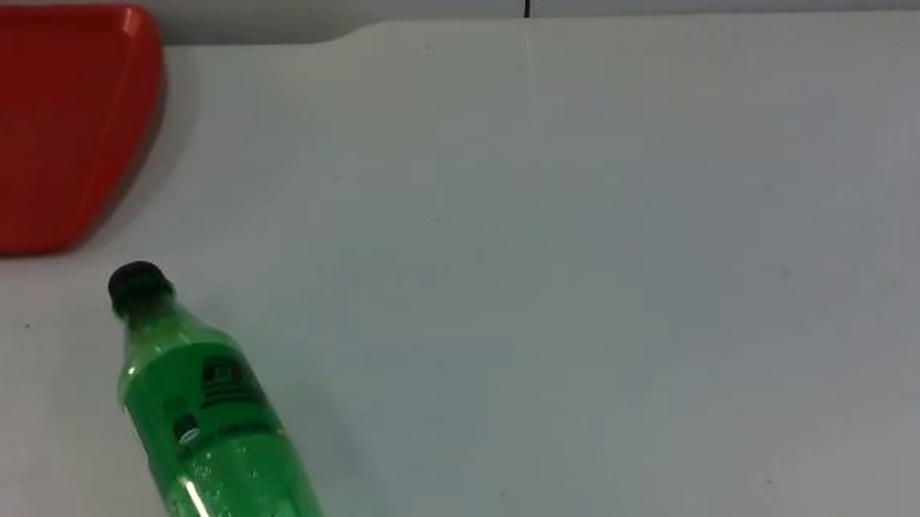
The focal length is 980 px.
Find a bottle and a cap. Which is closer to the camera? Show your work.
Bottle: pixel (227, 471), depth ~ 39.9 cm
Cap: pixel (134, 281), depth ~ 49.3 cm
Depths: 39.9 < 49.3
Closer to the camera: bottle
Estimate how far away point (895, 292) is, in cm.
53.9
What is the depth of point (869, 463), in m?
0.468
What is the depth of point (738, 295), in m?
0.539
